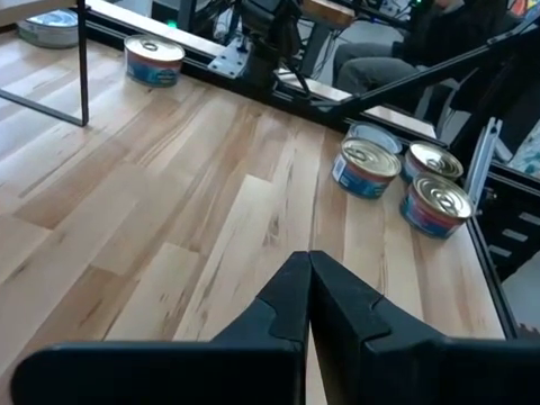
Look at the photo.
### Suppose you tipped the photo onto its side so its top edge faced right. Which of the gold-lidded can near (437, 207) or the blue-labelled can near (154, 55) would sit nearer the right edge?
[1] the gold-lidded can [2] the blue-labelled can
2

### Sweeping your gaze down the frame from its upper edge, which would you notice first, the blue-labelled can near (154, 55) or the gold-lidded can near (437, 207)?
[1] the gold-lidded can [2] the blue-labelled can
2

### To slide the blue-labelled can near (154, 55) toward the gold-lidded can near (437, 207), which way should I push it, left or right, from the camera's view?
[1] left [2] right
2

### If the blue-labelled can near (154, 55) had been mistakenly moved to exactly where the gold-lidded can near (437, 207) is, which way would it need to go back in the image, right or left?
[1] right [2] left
2

